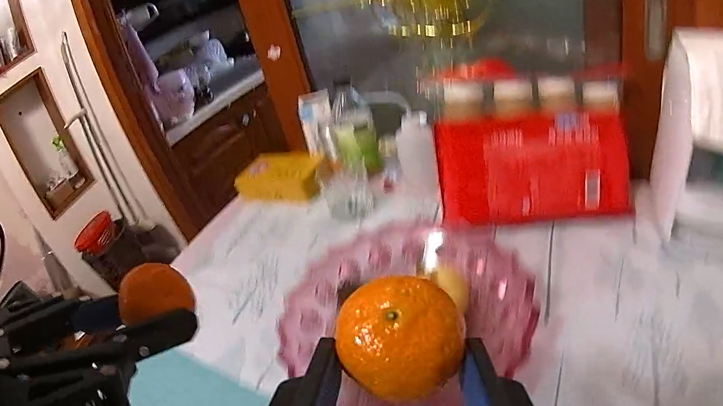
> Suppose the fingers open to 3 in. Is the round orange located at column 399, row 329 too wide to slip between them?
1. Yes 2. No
2.
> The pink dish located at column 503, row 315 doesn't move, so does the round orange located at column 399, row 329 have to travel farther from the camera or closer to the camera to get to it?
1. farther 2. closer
1.
